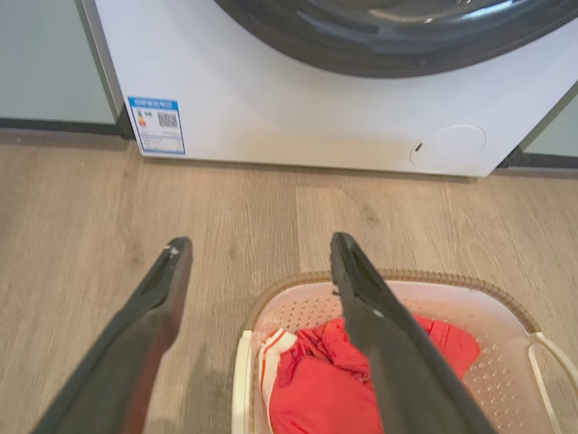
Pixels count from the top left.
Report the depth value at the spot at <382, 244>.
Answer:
0.563 m
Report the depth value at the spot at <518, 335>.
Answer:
0.363 m
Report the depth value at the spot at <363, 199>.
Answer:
0.605 m
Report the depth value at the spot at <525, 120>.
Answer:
0.515 m
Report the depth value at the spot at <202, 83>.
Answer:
0.434 m
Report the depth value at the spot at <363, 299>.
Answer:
0.077 m
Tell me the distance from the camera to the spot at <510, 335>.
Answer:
0.370 m
